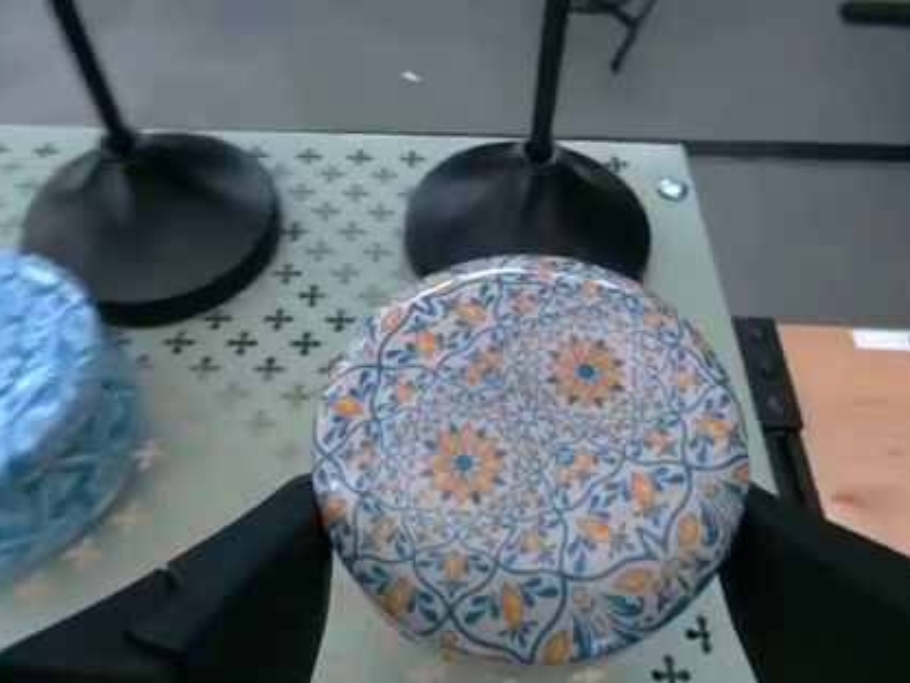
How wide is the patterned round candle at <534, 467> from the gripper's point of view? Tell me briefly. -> About 6.2 cm across.
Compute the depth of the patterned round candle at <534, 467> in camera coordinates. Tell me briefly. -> Looks like 10.0 cm.
